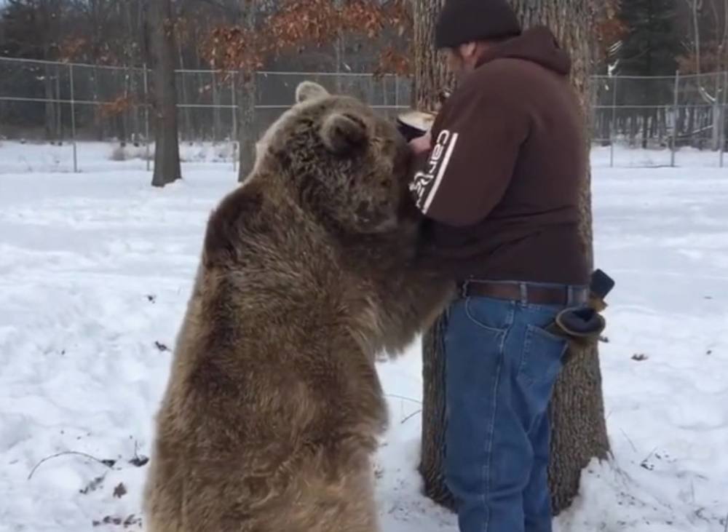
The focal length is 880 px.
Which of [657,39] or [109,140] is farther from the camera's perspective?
[657,39]

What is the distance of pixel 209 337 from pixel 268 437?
1.13 feet

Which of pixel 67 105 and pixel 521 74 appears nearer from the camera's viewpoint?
pixel 521 74

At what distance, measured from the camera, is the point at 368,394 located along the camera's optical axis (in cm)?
273

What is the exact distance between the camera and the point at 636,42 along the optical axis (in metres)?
40.7

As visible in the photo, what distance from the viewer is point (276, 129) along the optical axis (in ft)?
9.32

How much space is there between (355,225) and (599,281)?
41.5 inches

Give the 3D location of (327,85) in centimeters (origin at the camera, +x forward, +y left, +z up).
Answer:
(2392, 100, 491)

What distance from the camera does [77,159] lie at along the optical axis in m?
25.5

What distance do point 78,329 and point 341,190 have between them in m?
4.58

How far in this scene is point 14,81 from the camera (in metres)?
24.0

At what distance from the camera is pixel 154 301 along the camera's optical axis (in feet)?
25.2

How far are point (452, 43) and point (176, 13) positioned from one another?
20.9m

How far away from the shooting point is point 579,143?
9.42 ft

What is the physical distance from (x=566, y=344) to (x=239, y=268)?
1.11m

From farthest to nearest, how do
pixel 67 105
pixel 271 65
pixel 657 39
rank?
pixel 657 39 → pixel 271 65 → pixel 67 105

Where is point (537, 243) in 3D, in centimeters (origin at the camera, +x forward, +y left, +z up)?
(277, -55, 7)

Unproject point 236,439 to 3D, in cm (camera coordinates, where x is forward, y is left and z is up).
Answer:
(251, 36, -50)

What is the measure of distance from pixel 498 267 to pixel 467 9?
826 mm

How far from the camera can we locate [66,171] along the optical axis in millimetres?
23547

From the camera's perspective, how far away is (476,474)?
296 cm

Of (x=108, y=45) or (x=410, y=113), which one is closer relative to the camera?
(x=410, y=113)

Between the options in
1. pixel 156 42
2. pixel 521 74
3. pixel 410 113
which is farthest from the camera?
pixel 156 42
